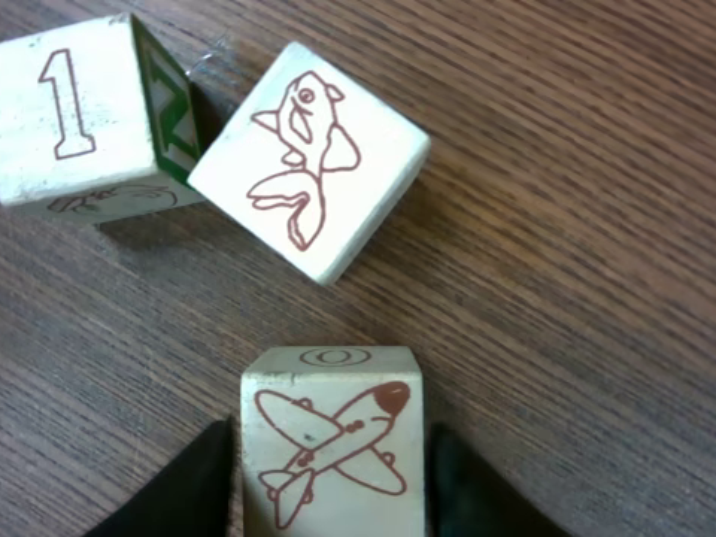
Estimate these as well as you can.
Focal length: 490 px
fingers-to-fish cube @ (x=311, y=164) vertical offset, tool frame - Up: 5 centimetres
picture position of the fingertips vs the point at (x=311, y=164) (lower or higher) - Lower
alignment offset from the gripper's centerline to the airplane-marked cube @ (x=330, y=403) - Right: 0 centimetres and up: 2 centimetres
